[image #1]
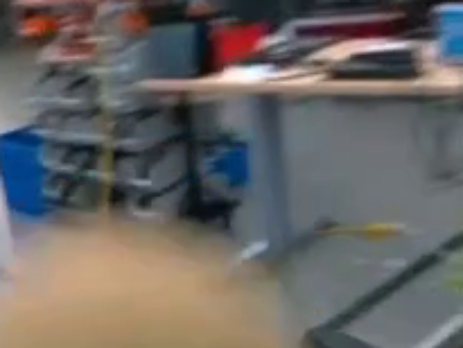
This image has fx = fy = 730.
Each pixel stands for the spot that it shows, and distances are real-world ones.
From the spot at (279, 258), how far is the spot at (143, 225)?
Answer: 0.58 metres
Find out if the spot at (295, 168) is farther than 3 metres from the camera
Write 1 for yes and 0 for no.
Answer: 1
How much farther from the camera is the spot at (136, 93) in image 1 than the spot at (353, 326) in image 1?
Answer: 0.56 metres
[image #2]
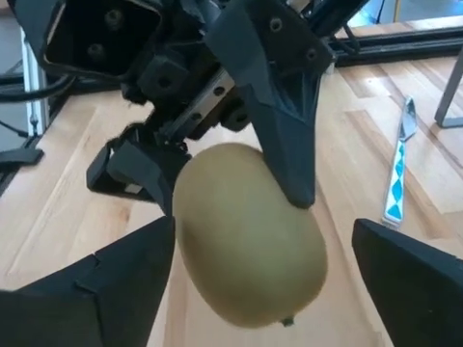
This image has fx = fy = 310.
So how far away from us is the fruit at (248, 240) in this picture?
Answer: 0.09 metres
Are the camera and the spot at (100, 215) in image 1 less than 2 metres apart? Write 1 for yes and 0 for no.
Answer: 0
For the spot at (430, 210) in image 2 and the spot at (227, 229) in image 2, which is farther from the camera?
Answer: the spot at (430, 210) in image 2
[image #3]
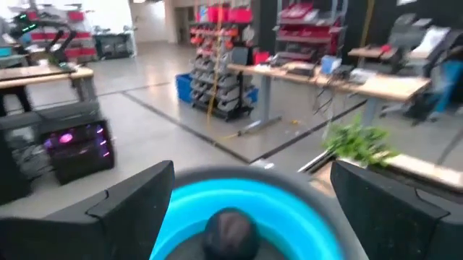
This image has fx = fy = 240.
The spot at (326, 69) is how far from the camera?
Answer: 2.18 metres
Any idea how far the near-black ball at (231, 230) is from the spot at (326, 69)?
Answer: 2.25 metres
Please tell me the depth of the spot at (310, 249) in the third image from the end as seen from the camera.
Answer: 3.15 metres
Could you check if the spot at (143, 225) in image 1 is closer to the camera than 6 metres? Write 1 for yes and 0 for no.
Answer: 1
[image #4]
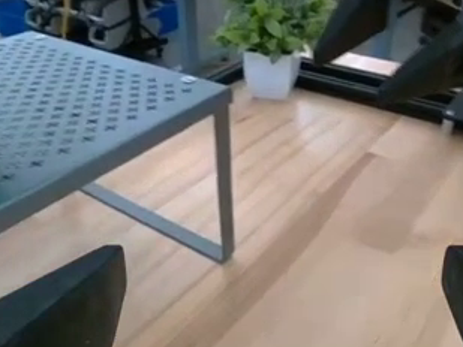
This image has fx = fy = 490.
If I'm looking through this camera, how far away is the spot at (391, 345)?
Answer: 0.33 metres
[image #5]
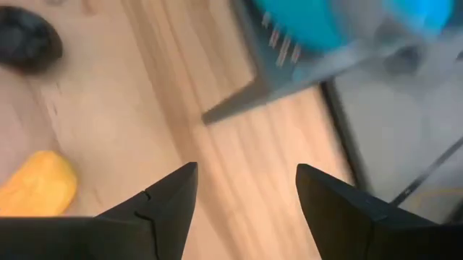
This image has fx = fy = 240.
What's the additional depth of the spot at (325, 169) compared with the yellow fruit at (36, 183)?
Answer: 0.21 metres
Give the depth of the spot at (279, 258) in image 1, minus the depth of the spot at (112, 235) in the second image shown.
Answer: 2.83 metres
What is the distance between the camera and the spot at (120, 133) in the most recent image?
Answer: 0.26 metres
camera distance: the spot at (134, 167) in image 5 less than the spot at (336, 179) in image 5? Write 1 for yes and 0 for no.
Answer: 0
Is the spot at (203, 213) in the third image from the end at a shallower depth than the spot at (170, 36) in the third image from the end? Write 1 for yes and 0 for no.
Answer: 1
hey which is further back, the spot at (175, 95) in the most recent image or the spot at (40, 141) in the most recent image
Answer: the spot at (175, 95) in the most recent image
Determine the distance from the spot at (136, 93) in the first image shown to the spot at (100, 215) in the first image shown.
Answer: 0.70 metres
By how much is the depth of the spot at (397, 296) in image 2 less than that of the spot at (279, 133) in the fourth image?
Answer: 0.52 metres
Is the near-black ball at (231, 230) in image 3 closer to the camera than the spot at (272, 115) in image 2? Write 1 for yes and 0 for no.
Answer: 0
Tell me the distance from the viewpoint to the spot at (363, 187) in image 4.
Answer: 0.50 metres
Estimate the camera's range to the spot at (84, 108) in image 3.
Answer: 2.19 metres
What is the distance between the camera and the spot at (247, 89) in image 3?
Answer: 3.43 metres
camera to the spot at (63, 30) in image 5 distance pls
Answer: 0.25 metres
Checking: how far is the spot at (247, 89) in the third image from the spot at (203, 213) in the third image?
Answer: 3.27 metres
